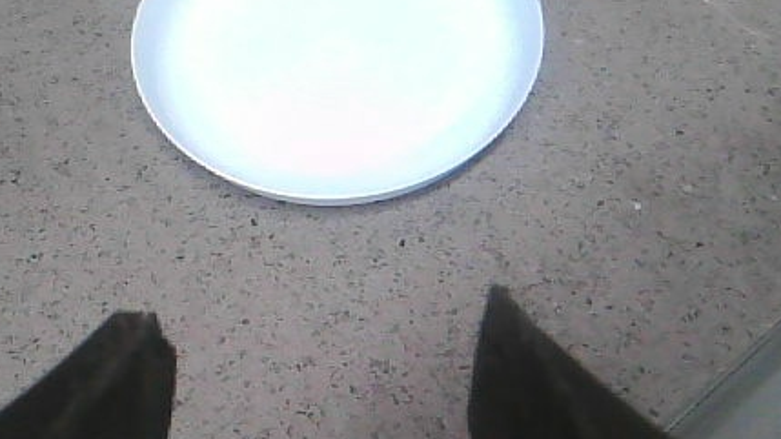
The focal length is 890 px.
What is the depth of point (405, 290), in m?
0.346
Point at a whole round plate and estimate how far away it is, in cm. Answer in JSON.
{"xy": [339, 40], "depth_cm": 41.3}
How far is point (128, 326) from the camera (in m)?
0.112
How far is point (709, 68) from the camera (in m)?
0.396
